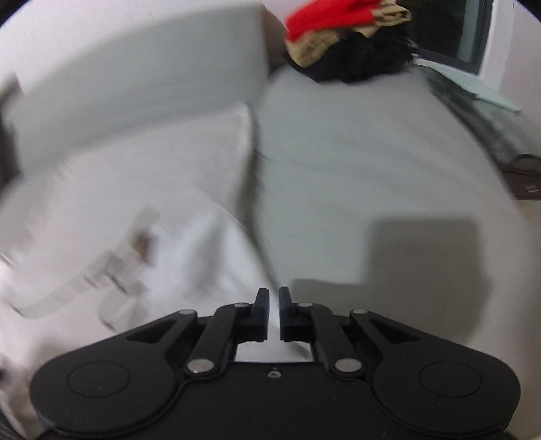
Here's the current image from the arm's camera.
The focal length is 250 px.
[request] What depth would a depth sensor at the camera report for the spot at pixel column 181, row 65? Round it. Say it as you would aloud.
[reply] Fifteen inches
[request] What's the z-distance of the spot at pixel column 339, row 233 from the camera? Round it. Say it as you would aloud.
[reply] Seven inches
[request] What's the spatial distance between the spot at pixel column 339, row 233 and the spot at pixel column 255, row 69? Round it. Say it as you would aloud.
[reply] Sixteen inches
[request] The spot at pixel column 221, row 189 is how far from the camera? Round it. Say it as you would aloud.
[reply] Eleven inches
[request] Give me the depth of the spot at pixel column 384, row 175. Round it. Say it as you would aloud.
[reply] Eight inches
[request] Assess if the spot at pixel column 124, row 48 is at a larger distance from the camera than the spot at pixel column 217, row 243. Yes or no?
[reply] Yes
[request] Tell me the distance from the viewpoint to the spot at pixel column 255, row 69. Round it. Say it as you would aloud.
[reply] Sixteen inches
